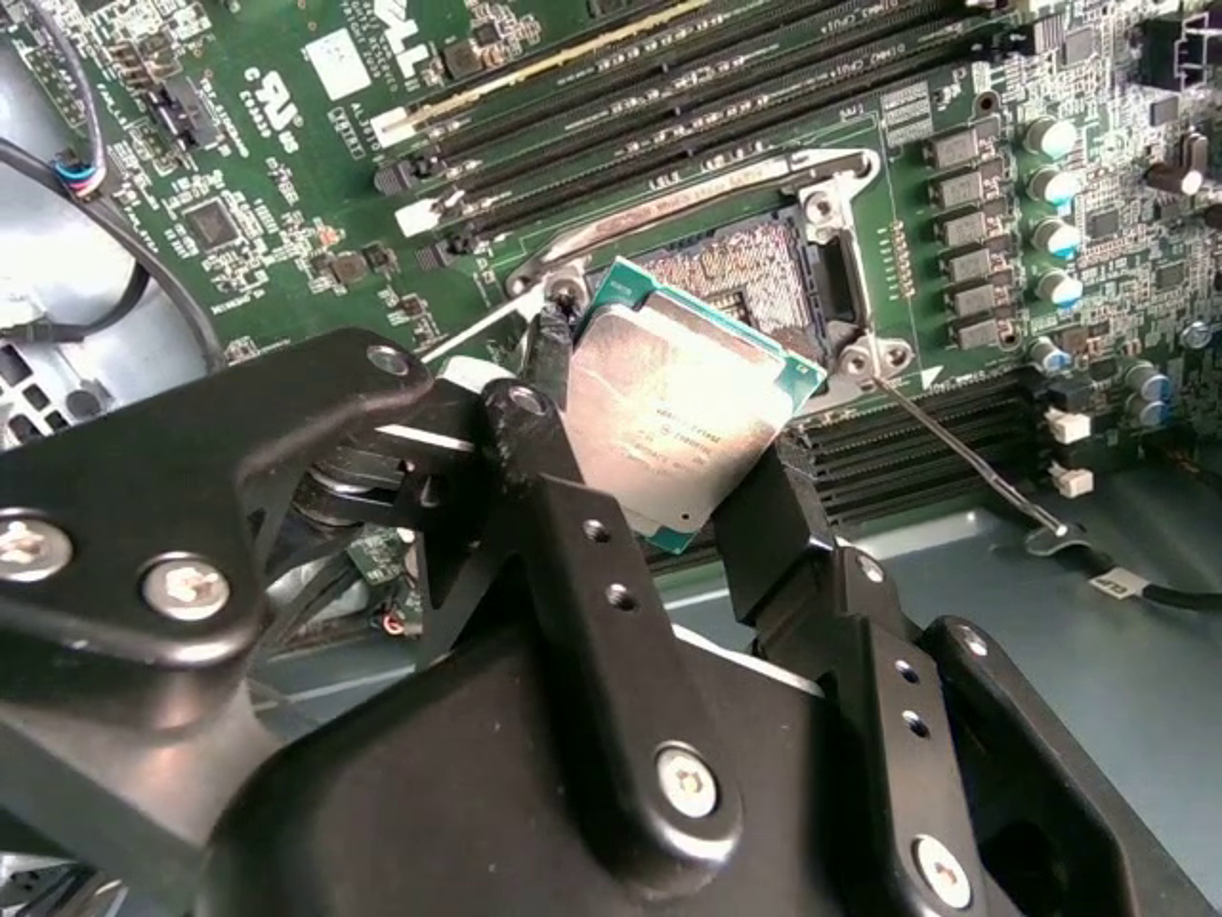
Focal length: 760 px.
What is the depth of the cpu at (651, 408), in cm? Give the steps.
True size ~ 4.1 cm
Edge pixels: (570, 363), (752, 463)
Apparent size = sqrt((752 - 570)**2 + (463 - 363)**2) = 208 px
Distance from the camera = focal length * true size / apparent size = 760 * 4.1 / 208 = 15.0 cm
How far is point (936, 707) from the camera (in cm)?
8.8
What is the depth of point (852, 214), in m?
0.196
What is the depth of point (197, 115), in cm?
18.8
